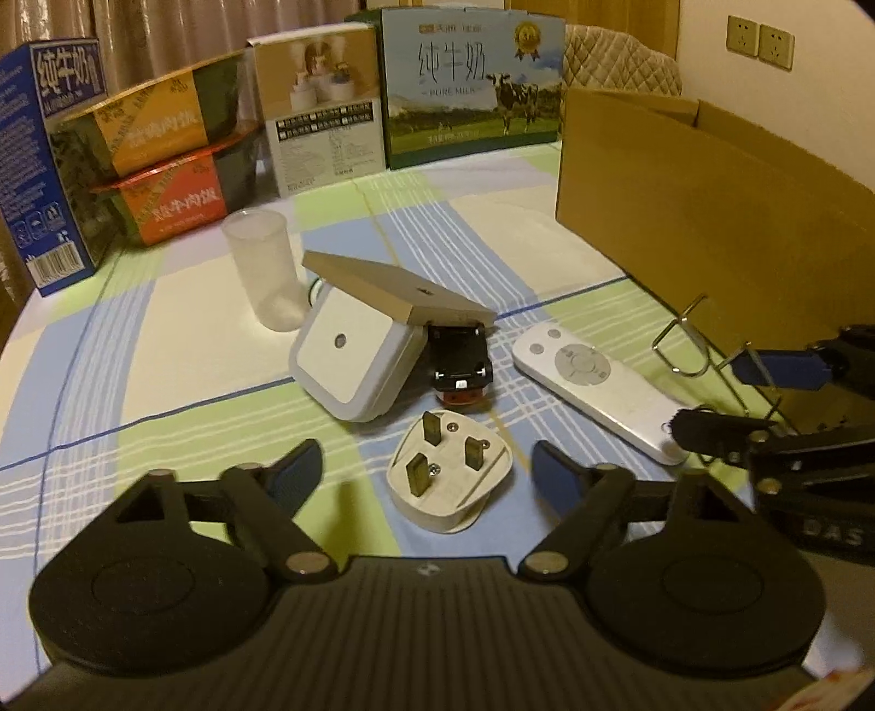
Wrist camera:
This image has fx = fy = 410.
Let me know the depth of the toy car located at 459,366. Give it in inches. approx. 8.1 in
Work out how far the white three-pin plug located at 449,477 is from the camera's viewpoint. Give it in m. approx. 0.162 m
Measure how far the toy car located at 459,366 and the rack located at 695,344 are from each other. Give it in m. approx. 0.172 m
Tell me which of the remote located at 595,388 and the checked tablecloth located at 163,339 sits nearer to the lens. the remote
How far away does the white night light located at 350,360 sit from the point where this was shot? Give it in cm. approx. 19.6 cm
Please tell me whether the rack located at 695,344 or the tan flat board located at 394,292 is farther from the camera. the rack
